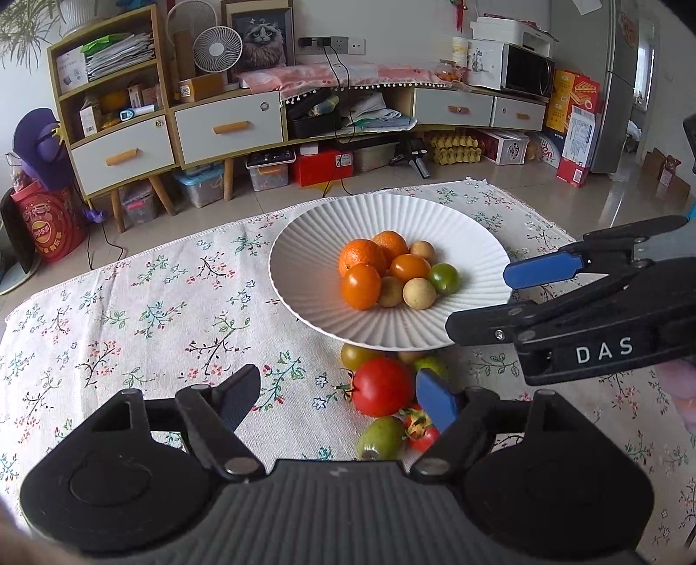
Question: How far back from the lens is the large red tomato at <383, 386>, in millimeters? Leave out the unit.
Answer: 192

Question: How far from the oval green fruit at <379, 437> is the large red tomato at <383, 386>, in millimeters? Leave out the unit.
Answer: 33

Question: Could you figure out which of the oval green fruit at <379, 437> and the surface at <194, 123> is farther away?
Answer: surface at <194, 123>

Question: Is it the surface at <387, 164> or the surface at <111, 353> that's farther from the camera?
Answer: surface at <387, 164>

